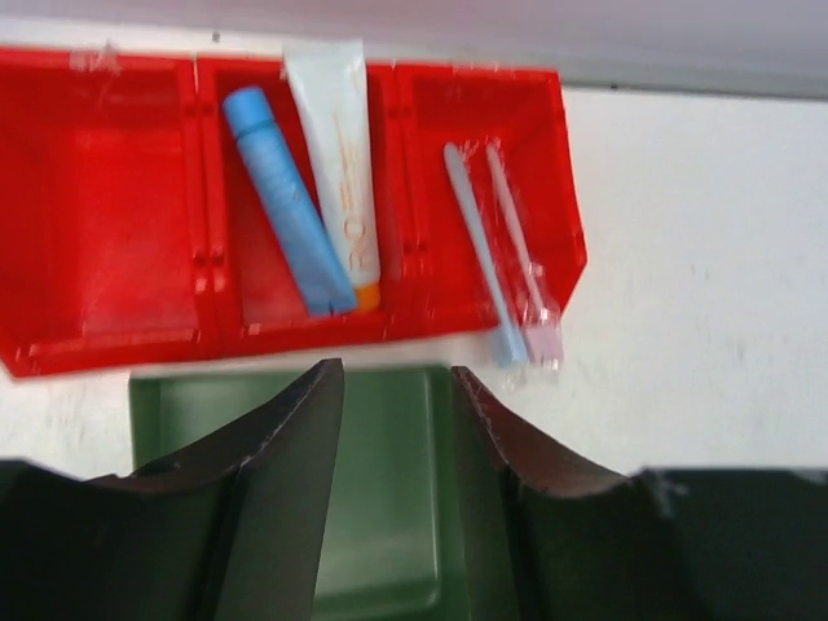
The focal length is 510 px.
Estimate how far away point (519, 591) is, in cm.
6.1
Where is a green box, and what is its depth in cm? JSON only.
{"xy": [183, 414], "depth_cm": 34.6}
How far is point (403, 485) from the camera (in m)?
0.377
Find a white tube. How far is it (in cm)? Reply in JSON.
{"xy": [339, 155], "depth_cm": 32.2}
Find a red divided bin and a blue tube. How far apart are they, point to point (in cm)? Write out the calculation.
Red divided bin: pixel (105, 220), depth ≈ 34.3 cm
Blue tube: pixel (287, 199), depth ≈ 32.7 cm
Offset in the image plane ≈ 12.9 cm
Depth offset = 34.3 − 32.7 = 1.6 cm
Straight-line distance = √(offset in the image plane² + depth offset²) = √(12.9² + 1.6²) = 13.0 cm
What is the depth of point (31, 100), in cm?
29.4
